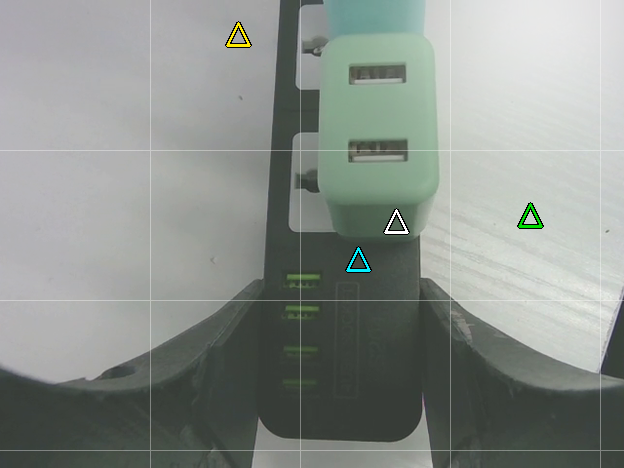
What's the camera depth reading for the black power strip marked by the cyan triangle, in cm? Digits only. 12.6
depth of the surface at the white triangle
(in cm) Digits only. 9.6
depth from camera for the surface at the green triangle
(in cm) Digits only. 15.8
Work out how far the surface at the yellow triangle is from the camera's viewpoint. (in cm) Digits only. 19.0
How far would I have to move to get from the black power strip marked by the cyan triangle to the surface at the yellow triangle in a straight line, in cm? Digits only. 12.5
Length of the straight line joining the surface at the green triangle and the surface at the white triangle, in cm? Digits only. 9.1
